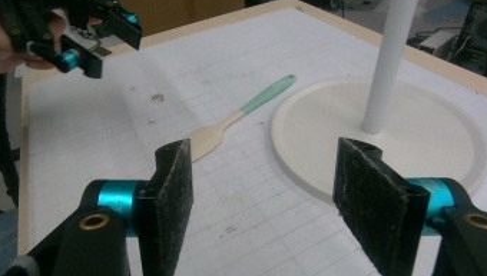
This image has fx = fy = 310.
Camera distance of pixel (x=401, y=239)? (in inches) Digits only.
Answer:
2.8
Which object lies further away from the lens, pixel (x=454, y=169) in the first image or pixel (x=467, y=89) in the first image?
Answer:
pixel (x=467, y=89) in the first image
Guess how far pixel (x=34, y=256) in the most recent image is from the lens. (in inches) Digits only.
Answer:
2.4
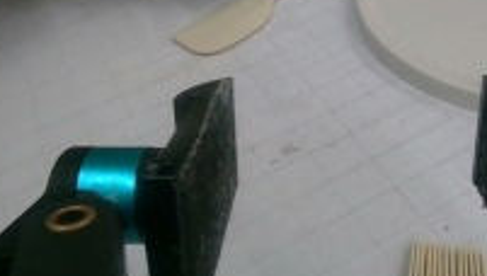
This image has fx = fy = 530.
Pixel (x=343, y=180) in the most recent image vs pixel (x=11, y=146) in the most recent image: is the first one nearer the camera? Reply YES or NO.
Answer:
YES.
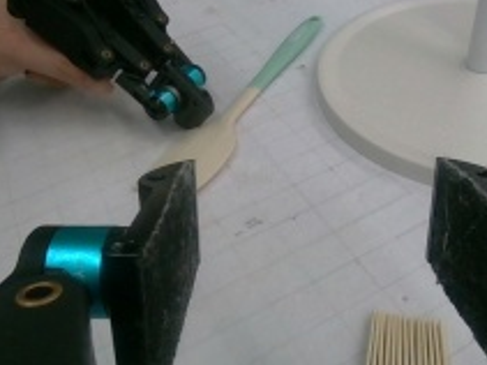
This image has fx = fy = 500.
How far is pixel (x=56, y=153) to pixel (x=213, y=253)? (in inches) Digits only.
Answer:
5.4
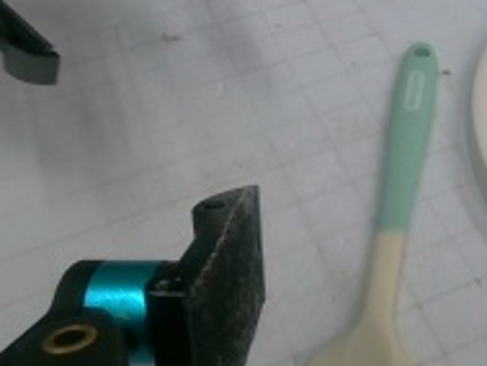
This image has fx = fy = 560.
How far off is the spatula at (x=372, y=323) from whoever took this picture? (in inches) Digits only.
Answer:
7.4
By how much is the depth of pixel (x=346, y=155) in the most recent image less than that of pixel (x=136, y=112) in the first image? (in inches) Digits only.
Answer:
6.8
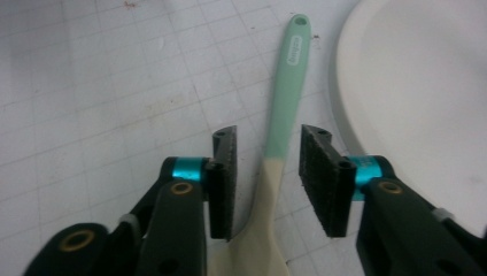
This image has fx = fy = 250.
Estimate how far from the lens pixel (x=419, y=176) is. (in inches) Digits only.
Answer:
4.8
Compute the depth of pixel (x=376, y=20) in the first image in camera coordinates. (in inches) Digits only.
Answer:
84.4
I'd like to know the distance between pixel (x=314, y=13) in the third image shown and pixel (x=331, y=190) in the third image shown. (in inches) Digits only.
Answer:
8.0
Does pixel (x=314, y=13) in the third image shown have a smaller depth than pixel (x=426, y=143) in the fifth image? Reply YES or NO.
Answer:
NO.
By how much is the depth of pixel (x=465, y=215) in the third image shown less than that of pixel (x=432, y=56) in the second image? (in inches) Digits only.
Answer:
7.2
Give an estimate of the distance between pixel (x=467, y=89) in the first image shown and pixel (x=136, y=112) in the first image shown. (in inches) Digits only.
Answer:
16.2
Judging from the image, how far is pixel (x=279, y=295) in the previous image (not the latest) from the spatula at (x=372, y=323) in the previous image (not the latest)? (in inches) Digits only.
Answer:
1.4
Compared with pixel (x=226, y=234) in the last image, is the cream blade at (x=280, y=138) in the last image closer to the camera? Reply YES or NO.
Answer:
NO.
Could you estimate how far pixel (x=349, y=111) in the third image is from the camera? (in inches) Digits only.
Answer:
11.6
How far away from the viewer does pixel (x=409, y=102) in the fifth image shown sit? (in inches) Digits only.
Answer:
5.4
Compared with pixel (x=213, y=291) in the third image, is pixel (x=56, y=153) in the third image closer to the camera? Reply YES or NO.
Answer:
NO.
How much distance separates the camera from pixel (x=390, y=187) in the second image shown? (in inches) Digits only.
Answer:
9.3
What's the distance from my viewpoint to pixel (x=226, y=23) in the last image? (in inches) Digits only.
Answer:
6.9
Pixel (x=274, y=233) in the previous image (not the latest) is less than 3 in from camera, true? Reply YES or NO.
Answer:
NO.
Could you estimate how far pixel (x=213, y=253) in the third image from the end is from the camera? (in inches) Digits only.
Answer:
9.8
